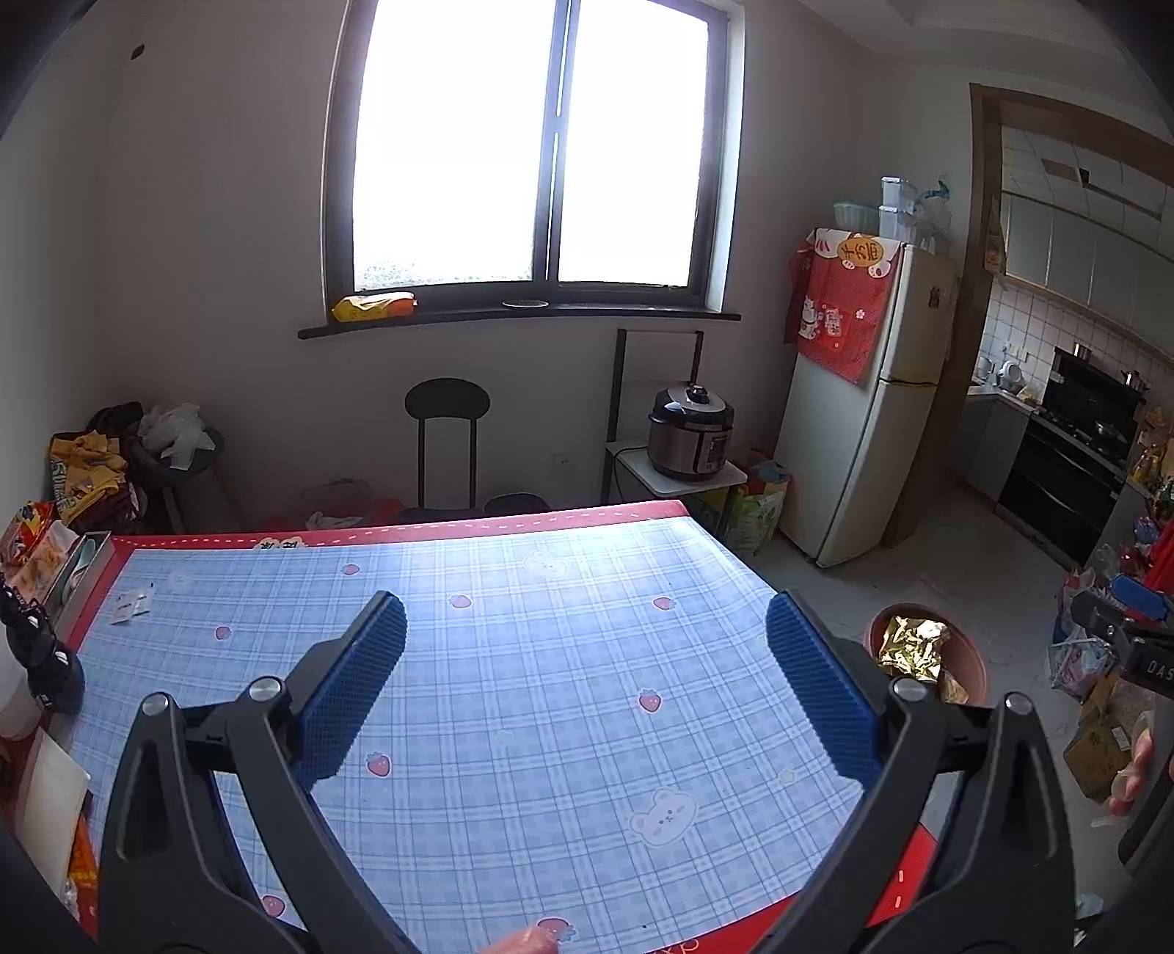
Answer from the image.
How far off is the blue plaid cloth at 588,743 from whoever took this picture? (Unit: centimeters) 39.9cm
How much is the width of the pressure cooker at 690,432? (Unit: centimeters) 26.0cm
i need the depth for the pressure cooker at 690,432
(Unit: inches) 54.2in
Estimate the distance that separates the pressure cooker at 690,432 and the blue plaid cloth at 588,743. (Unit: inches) 43.4in
